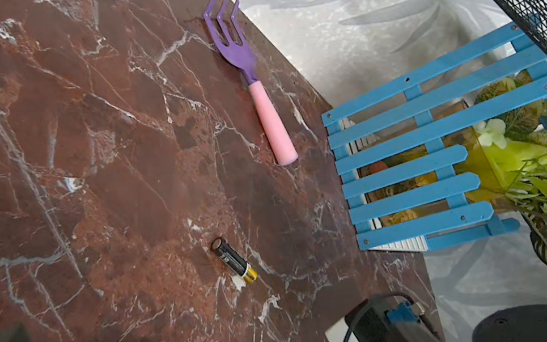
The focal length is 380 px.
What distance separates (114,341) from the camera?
23.2 centimetres

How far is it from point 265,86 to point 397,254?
14.99 inches

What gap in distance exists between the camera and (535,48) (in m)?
0.514

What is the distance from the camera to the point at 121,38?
1.043 ft

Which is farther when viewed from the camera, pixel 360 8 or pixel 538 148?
pixel 360 8

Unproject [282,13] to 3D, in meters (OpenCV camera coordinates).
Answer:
(0.010, -0.236, 0.601)

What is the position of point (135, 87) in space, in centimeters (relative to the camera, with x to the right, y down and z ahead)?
(-12.2, -6.9, 31.5)

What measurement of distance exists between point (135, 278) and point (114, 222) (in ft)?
0.127

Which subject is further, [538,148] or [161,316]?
[538,148]

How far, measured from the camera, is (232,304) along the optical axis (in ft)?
1.096

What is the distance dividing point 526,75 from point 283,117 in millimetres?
300

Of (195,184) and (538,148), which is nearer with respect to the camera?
(195,184)

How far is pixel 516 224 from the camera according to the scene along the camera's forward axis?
2.495 feet

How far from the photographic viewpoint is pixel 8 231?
0.643 feet

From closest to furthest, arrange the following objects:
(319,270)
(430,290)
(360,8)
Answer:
1. (319,270)
2. (360,8)
3. (430,290)

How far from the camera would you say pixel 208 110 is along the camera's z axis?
1.299ft

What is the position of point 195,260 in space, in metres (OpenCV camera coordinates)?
(-0.066, 0.067, 0.313)

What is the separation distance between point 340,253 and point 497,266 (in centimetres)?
45.3

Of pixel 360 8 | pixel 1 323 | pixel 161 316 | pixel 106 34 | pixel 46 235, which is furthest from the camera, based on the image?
pixel 360 8

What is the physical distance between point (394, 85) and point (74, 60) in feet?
1.543

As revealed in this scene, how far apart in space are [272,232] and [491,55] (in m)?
0.400

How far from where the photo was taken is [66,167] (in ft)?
0.777

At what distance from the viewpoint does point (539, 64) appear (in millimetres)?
514
